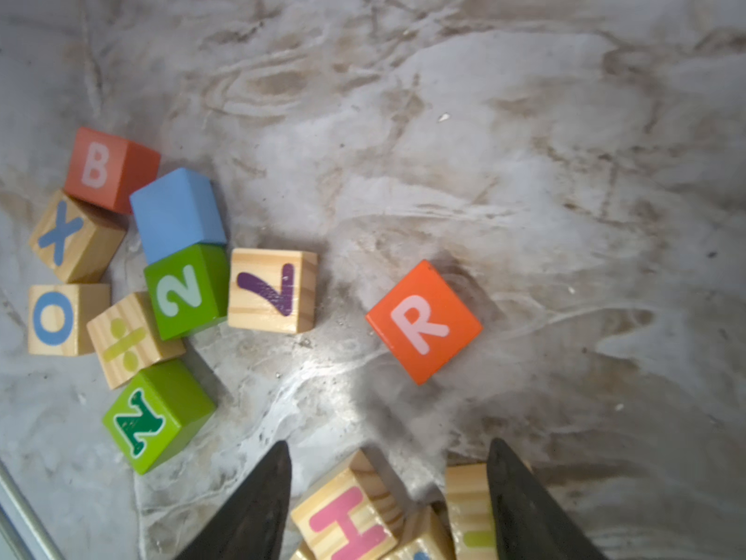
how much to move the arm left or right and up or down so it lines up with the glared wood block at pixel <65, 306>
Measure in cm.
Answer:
14.5 cm left; 1.5 cm up
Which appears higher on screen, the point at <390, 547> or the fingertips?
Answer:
the fingertips
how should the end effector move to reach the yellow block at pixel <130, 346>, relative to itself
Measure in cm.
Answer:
11.0 cm left; 0.5 cm up; 4.3 cm forward
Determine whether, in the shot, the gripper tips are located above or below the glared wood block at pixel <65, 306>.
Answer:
below
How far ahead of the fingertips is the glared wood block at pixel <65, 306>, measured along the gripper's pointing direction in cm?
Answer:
~5.6 cm
